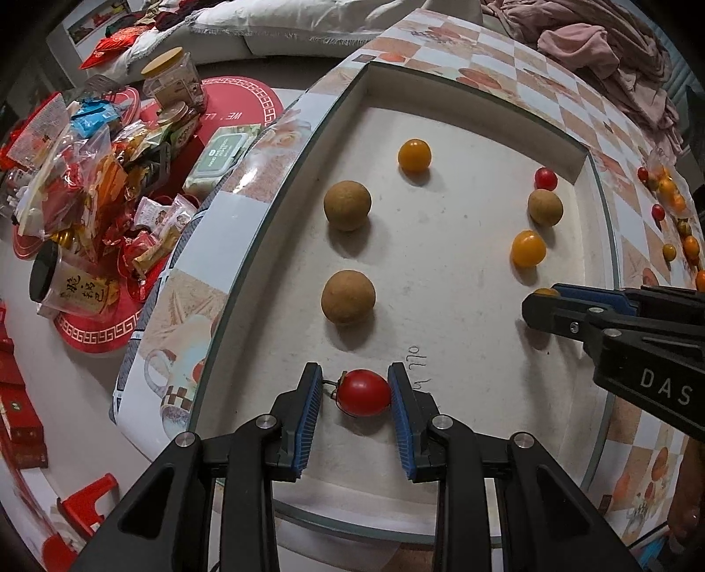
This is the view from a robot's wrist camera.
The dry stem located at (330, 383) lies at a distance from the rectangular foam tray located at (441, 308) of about seven centimetres.
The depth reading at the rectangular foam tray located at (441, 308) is fourteen centimetres.
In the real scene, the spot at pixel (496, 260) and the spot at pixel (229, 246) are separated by sixteen centimetres, point to point.
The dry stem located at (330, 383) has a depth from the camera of thirteen centimetres.
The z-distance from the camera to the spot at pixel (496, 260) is fourteen centimetres.
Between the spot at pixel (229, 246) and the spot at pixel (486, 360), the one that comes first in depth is the spot at pixel (486, 360).
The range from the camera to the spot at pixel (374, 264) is fourteen centimetres.
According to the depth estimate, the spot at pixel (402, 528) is nine centimetres from the camera.
